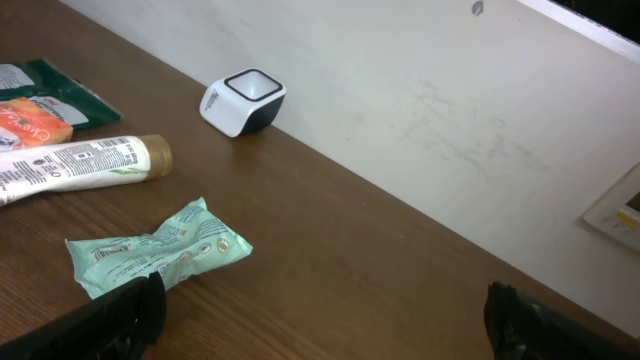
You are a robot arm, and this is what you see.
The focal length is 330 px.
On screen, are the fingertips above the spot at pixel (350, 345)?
Yes.
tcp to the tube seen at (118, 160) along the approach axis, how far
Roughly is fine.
8 inches.
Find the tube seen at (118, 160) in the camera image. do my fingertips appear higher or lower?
Lower.
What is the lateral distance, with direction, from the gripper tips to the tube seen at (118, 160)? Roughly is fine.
Left: 7 inches.
